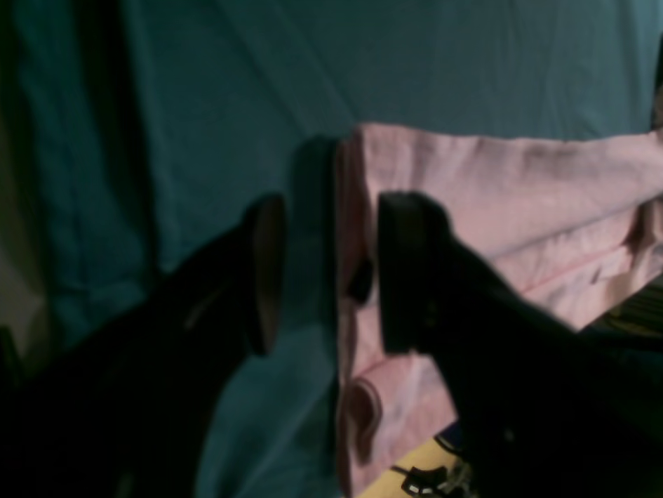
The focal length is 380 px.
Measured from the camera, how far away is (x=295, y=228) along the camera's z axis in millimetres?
176

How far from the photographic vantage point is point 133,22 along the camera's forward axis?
0.386 feet

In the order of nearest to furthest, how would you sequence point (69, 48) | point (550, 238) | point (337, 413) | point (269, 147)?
point (69, 48) < point (269, 147) < point (337, 413) < point (550, 238)

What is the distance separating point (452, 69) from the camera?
0.716ft

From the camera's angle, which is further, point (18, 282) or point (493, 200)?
point (493, 200)

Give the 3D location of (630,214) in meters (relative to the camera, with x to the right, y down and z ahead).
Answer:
(0.366, -0.042, 0.452)

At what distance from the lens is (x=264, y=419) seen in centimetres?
18.9

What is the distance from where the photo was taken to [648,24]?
38.1cm

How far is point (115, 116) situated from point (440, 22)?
172mm

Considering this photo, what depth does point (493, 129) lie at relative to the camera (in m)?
0.256

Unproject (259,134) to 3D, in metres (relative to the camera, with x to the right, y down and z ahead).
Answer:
(-0.029, -0.046, 0.154)

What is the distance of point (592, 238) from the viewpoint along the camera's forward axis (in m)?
0.395

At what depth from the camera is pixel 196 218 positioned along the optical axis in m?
0.145

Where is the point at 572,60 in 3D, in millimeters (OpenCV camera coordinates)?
(196, -153, 302)

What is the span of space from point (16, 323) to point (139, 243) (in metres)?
0.044

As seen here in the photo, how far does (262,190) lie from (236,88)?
0.131ft

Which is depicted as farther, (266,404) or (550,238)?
(550,238)

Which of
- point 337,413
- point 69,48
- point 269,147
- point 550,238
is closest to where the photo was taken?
point 69,48

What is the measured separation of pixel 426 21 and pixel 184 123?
141 millimetres

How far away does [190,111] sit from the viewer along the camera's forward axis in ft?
0.443

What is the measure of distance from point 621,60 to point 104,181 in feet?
1.490

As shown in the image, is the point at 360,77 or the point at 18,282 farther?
the point at 360,77

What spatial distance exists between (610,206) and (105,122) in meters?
0.450
